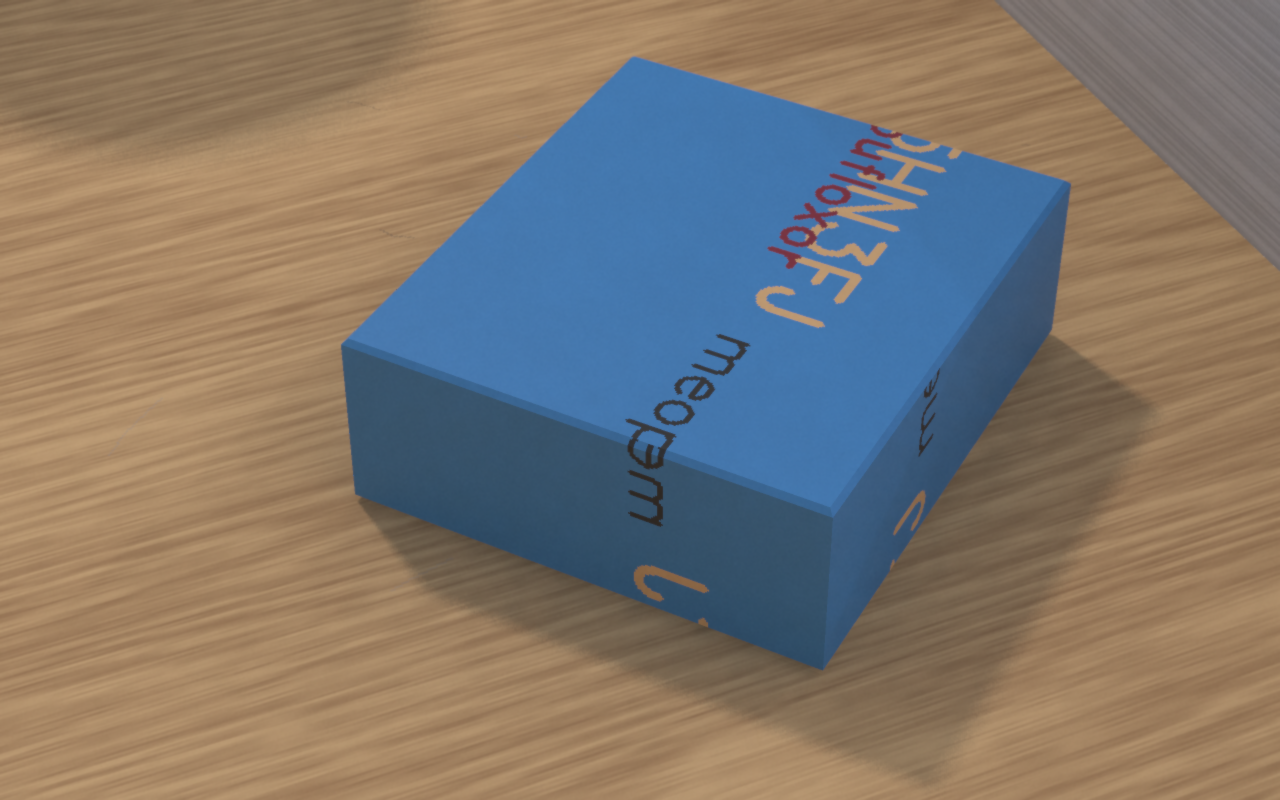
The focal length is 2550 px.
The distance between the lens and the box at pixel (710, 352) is thirty-four centimetres.
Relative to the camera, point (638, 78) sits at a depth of forty centimetres.
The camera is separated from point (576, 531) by thirty-five centimetres.
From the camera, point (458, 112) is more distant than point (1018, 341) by six centimetres.
